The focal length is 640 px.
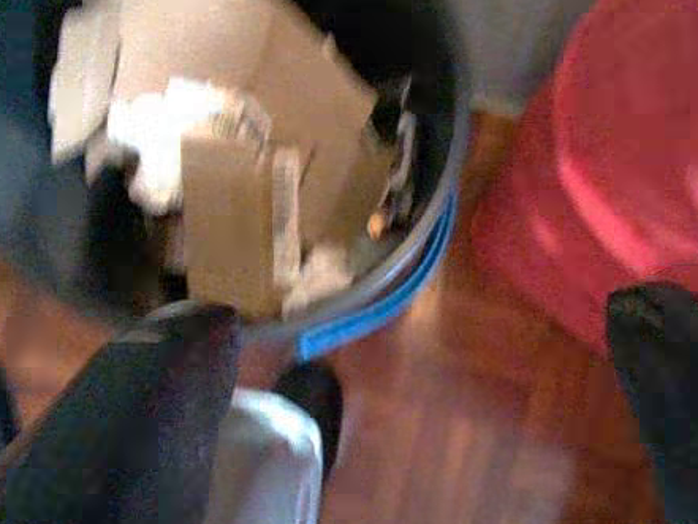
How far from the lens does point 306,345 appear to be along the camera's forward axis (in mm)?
380

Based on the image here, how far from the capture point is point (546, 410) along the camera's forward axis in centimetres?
64.5

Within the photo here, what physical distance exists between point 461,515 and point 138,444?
634 millimetres

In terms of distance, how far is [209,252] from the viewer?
0.515m

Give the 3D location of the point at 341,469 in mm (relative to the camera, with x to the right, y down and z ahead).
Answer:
(-8, 213, 650)

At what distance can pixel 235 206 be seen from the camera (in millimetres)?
497

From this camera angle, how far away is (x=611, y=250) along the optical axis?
40.2cm

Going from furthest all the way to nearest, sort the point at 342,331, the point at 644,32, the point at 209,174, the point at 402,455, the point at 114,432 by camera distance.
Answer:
the point at 402,455, the point at 209,174, the point at 342,331, the point at 644,32, the point at 114,432

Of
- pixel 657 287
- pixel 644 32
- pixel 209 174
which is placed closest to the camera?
pixel 657 287

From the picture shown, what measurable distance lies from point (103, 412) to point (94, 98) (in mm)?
467

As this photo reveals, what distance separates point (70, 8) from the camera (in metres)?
0.444

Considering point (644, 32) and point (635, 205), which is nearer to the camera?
point (644, 32)

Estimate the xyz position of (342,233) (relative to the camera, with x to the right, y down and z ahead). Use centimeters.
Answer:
(-0.5, -2.1, 50.6)

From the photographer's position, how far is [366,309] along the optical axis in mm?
403

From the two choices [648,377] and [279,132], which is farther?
[279,132]

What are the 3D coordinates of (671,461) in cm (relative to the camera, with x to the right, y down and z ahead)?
(4.1, 2.6, 7.8)

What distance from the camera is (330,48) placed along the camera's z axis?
459 millimetres

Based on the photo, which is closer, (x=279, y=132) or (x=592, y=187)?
(x=592, y=187)

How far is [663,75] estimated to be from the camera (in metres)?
0.258

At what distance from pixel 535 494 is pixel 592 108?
0.450 metres

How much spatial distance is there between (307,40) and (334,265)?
166 millimetres

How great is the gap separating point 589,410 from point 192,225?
43.4 cm
